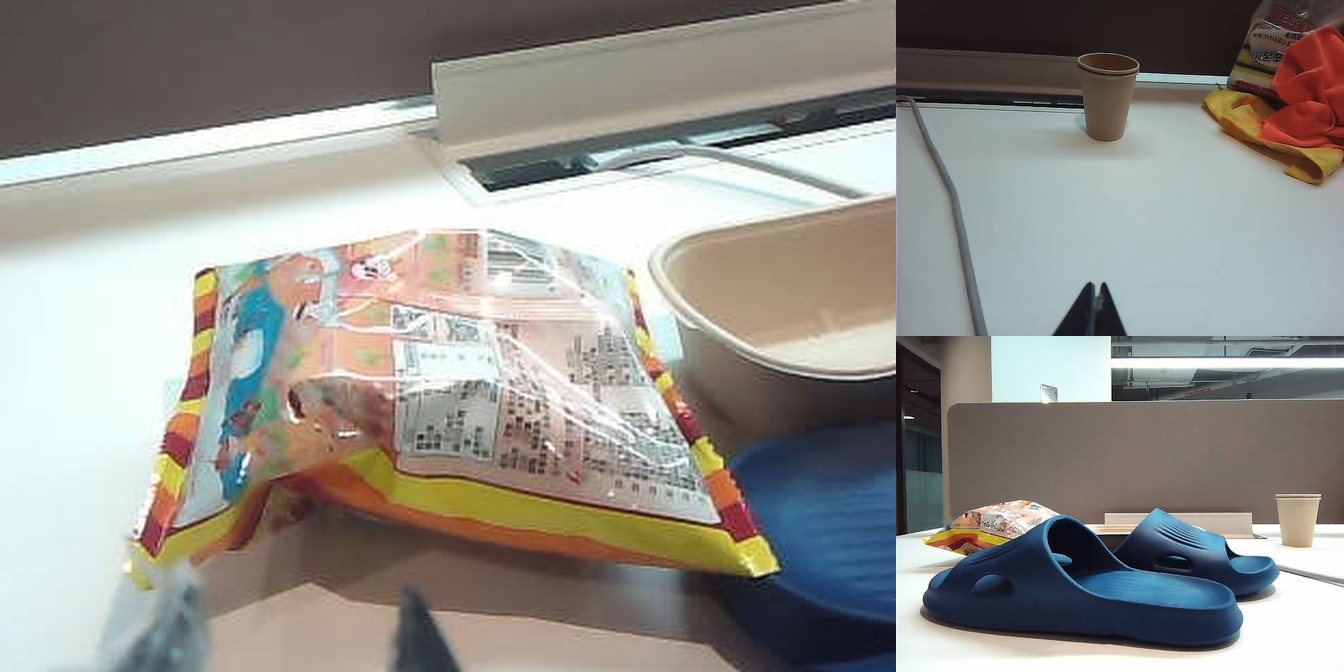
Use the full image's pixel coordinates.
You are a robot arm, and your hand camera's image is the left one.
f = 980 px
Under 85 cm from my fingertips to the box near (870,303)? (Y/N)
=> Y
